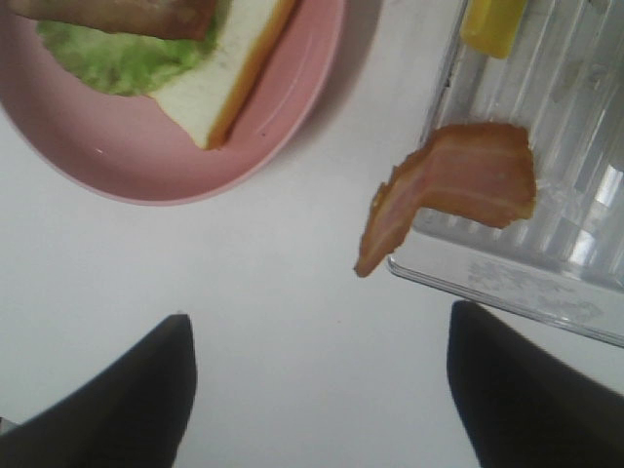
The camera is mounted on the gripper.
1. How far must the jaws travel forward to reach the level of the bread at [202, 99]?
142 mm
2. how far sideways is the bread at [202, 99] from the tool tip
51 mm to the left
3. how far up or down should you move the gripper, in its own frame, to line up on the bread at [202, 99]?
40 mm up
